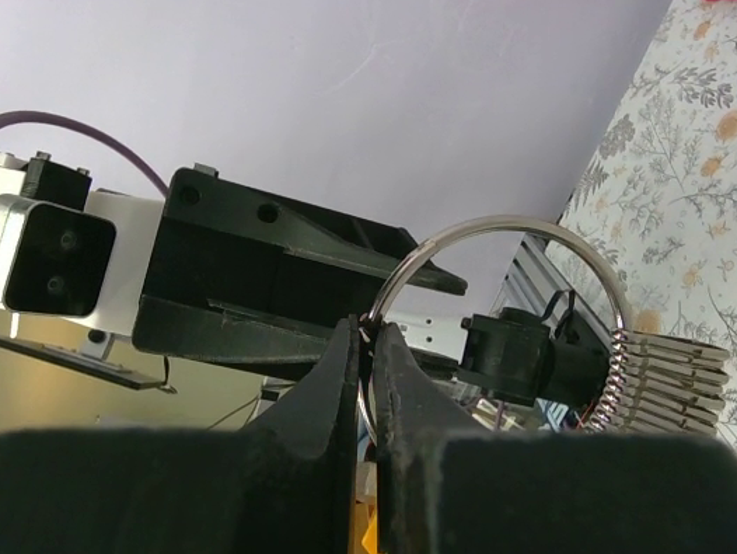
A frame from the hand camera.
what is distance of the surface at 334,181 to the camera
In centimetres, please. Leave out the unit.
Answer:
78.1
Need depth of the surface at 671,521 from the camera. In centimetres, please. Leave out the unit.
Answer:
3.1
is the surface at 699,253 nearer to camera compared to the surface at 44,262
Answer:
no
